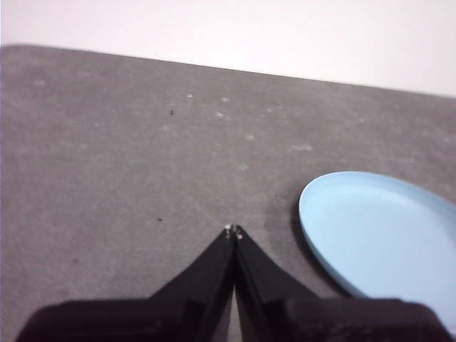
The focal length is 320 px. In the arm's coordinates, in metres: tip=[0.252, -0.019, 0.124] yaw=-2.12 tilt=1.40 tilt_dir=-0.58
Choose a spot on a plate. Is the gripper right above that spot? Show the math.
Plate: at (382, 231)
Going straight down, the gripper lands: below the picture
Error right in the picture ≈ 0.177 m
Error up in the picture ≈ 0.161 m
Picture right, in the arm's axes = (cos(yaw), sin(yaw)) = (cos(-2.12), sin(-2.12)) = (-0.522, -0.853)
Picture up, in the arm's axes = (-sin(yaw), cos(yaw)) = (0.853, -0.522)
Move = error right × picture right + error up × picture up = 0.177 × (-0.522, -0.853) + 0.161 × (0.853, -0.522) = (0.045, -0.235) m
Target = tip + move = (0.252, -0.019) + (0.045, -0.235) = (0.297, -0.254) m
Distance to move = √(0.045² + (-0.235)²) = 0.239 m
Lined up (within 0.02 m)? 0.239 ≥ 0.02, so no
